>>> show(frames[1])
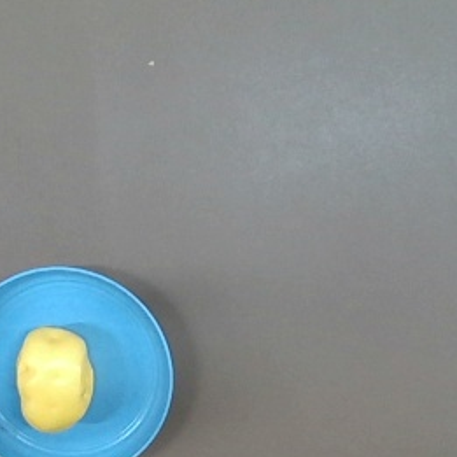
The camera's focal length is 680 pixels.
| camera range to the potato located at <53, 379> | 576 millimeters |
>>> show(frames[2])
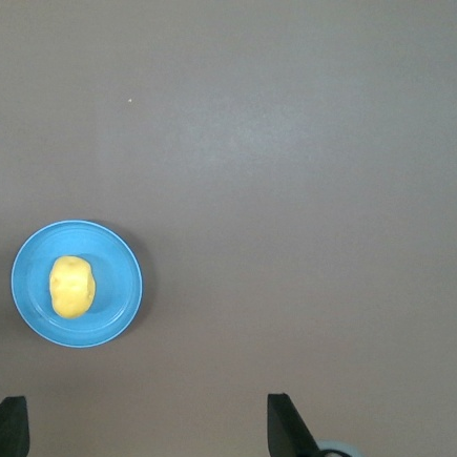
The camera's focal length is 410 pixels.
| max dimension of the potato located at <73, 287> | 93 millimeters |
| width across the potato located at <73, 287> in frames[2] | 65 millimeters |
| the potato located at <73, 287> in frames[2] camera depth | 583 millimeters |
